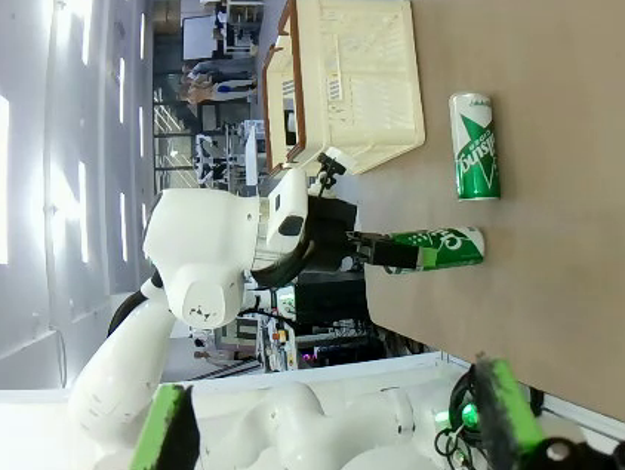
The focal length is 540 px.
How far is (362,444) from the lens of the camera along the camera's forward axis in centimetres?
94.2

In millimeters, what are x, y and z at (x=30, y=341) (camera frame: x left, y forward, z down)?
(1937, 3255, 724)

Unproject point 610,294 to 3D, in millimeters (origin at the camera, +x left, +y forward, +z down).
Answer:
(-280, 446, 56)

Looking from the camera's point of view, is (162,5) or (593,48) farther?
(162,5)

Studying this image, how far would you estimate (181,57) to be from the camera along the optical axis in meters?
5.35

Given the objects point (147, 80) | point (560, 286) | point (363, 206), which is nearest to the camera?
point (560, 286)

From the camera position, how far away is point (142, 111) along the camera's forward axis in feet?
17.18

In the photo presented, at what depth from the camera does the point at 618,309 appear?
43.6 cm

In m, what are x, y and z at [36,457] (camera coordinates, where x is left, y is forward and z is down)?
(1.030, 1.672, 0.816)

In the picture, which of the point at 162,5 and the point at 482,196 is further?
the point at 162,5

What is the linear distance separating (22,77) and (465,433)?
3.65 meters

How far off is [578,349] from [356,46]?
1.815 feet

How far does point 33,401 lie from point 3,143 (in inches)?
78.26

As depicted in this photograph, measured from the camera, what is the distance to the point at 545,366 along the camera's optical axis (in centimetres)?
55.3

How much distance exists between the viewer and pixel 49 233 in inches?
145.77

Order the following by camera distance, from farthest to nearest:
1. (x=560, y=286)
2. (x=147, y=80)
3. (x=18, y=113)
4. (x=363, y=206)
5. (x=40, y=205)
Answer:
(x=147, y=80) → (x=40, y=205) → (x=18, y=113) → (x=363, y=206) → (x=560, y=286)

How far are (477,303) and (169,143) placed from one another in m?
5.03

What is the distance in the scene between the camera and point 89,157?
4687 millimetres

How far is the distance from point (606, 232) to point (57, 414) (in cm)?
187.5

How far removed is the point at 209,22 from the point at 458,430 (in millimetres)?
5285

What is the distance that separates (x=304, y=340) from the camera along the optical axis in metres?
3.54

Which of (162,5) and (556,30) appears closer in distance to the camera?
(556,30)

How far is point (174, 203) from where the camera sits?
57.4 cm
